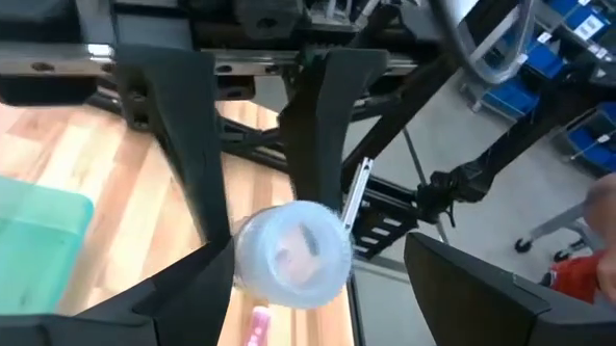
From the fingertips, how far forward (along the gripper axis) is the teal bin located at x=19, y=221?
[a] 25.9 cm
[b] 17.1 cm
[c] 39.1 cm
a
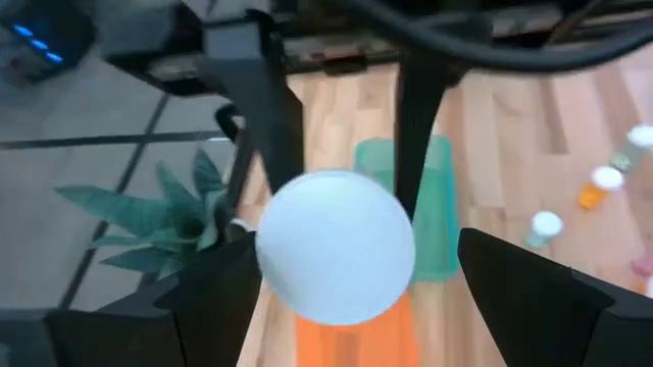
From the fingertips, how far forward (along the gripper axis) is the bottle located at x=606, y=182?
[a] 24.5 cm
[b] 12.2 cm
a
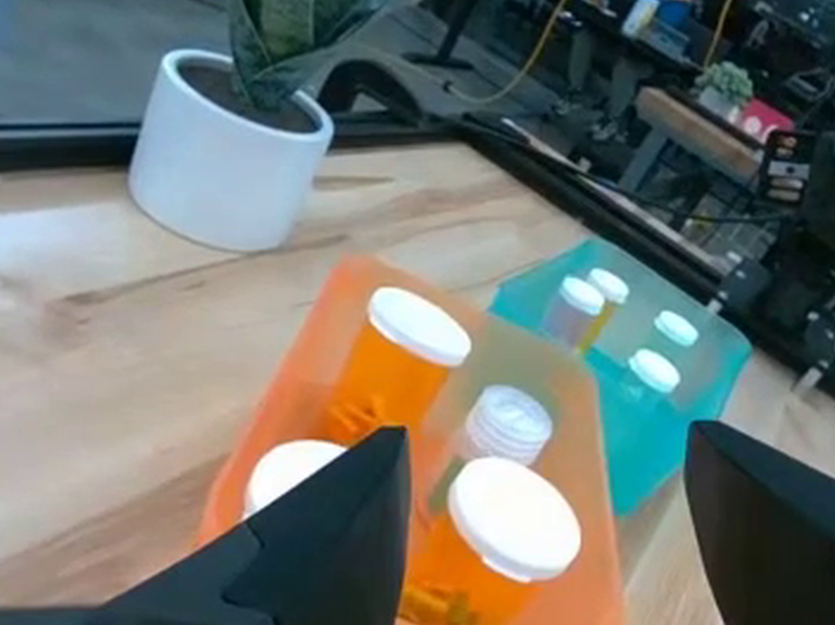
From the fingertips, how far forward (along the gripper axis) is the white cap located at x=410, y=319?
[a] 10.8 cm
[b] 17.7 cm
b
